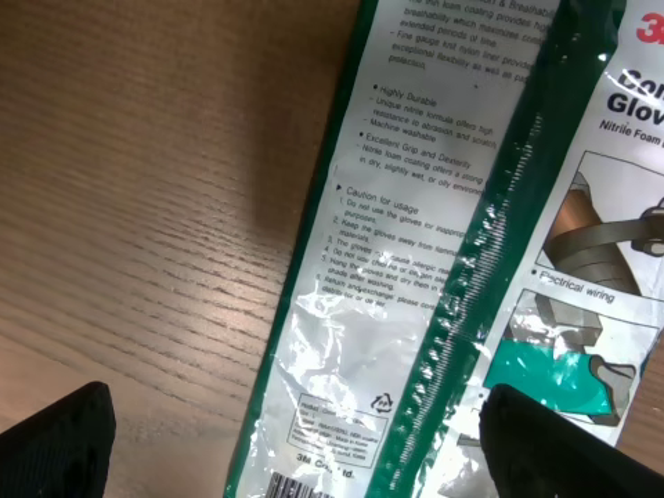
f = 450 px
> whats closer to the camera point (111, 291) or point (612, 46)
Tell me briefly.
Point (612, 46) sits closer.
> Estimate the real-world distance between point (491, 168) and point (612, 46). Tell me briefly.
~5.0 centimeters
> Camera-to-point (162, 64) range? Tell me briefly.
Depth: 15.2 centimeters.
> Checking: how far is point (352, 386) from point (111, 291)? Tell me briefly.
That's roughly 10.1 centimeters.
